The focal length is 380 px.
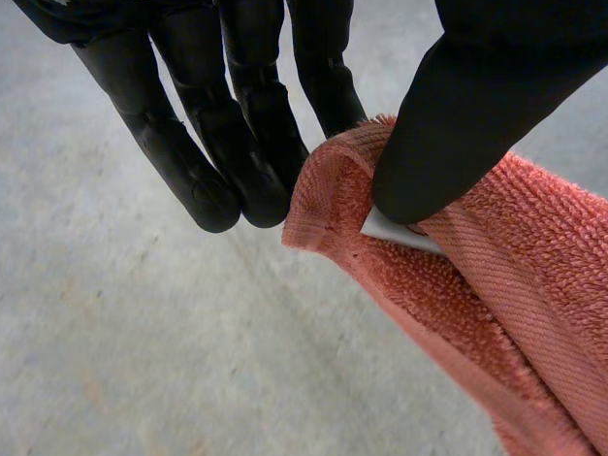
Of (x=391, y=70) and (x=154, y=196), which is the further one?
(x=391, y=70)

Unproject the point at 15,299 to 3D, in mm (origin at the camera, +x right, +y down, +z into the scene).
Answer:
(-519, 128, 678)

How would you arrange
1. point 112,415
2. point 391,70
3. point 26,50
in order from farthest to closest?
point 391,70
point 26,50
point 112,415

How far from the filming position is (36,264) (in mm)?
709

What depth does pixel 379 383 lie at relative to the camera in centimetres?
74.1

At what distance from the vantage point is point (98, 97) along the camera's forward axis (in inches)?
34.37

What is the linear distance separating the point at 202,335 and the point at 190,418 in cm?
14.2

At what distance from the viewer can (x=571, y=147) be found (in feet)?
3.50

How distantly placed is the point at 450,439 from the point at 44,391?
738mm

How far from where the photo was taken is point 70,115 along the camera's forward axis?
0.84 m

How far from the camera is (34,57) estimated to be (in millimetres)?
885

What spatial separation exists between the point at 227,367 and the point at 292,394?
0.428ft

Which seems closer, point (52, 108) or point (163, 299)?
point (163, 299)

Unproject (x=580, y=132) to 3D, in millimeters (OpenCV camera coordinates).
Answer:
(806, -279, 1098)

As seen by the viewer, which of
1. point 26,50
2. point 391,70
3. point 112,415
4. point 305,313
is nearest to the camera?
point 112,415

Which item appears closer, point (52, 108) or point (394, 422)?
point (394, 422)

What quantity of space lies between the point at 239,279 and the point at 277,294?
0.275ft

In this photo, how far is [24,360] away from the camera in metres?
0.64

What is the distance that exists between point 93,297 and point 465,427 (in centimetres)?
76.2

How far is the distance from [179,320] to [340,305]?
0.32 m

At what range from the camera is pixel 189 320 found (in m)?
0.72

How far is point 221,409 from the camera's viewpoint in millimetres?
667

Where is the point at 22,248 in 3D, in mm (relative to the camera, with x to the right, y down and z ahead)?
(-532, 39, 716)
